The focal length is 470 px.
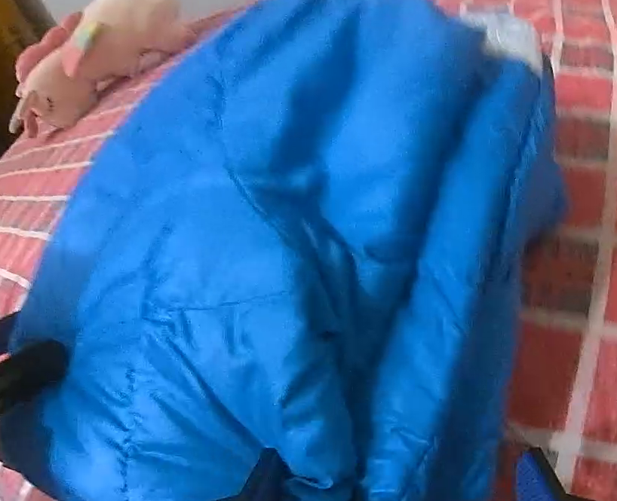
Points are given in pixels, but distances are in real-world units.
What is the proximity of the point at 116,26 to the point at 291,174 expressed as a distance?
62.3 cm

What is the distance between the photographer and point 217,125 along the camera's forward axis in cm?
16.9

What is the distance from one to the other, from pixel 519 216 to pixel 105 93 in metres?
0.722

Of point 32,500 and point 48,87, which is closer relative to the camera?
point 32,500

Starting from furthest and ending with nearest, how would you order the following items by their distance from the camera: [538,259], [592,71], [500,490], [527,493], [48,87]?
[48,87]
[592,71]
[538,259]
[500,490]
[527,493]

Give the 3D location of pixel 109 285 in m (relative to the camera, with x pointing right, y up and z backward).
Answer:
(-0.074, -0.010, -0.160)

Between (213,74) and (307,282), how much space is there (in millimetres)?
128

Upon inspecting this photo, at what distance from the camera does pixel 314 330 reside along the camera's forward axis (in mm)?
109

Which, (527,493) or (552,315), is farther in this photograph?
(552,315)

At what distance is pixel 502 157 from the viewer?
0.404 feet

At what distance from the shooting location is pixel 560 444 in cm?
13.8

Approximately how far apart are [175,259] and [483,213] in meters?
0.091

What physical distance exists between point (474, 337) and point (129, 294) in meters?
0.111

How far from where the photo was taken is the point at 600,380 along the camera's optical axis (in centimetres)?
14.7

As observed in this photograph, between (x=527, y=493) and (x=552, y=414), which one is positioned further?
(x=552, y=414)

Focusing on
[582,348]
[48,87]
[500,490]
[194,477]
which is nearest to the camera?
[194,477]

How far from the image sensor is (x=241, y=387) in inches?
4.34

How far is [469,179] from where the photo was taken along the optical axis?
4.81 inches

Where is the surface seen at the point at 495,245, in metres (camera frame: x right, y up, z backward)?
(0.049, 0.002, -0.116)

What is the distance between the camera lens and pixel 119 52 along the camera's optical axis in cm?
62.2

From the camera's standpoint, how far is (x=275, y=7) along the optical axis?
8.18 inches

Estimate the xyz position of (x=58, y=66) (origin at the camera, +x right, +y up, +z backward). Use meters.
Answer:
(-0.384, 0.289, -0.589)

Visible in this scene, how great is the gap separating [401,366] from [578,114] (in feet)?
0.746
